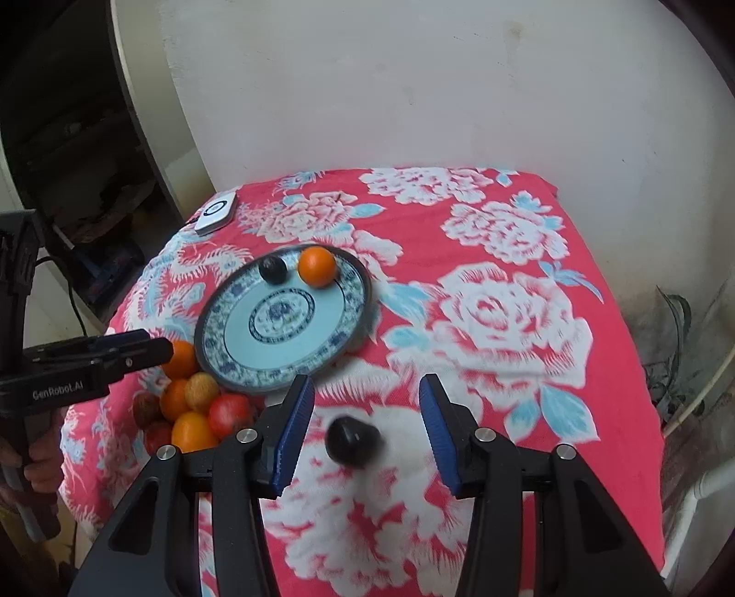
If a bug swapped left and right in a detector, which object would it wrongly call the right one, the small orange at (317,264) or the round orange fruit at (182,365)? the round orange fruit
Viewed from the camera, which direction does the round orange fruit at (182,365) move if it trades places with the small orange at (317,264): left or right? right
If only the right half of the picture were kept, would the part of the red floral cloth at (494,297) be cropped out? no
